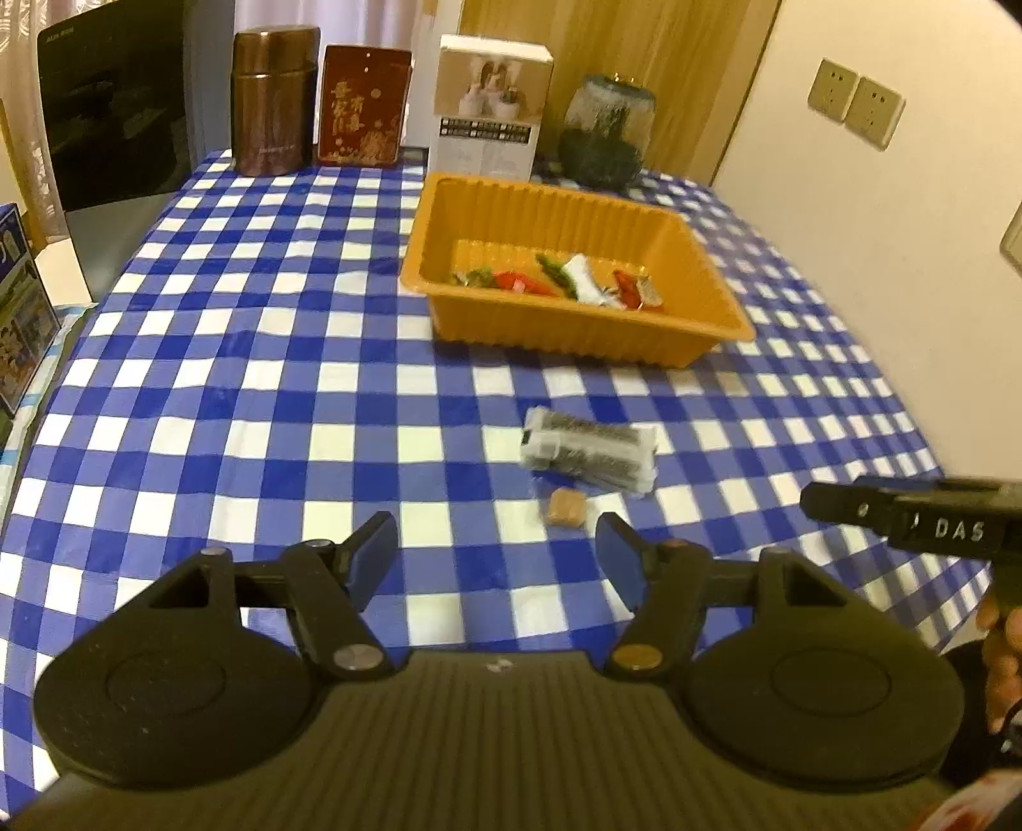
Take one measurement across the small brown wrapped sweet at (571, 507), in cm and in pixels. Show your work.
Real span ≈ 2.3 cm
Endpoints: (547, 504), (586, 509)
Span in the image = sqrt((586 - 547)^2 + (509 - 504)^2) = 39 px
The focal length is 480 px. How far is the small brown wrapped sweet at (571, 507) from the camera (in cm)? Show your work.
Depth = focal length * real span / span in the image = 480 * 2.3 / 39 = 28.3 cm
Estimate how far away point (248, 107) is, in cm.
42.9
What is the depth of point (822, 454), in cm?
35.4
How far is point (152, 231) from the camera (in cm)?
38.7
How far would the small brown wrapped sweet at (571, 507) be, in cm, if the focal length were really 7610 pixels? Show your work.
Depth = focal length * real span / span in the image = 7610 * 2.3 / 39 = 448.8 cm
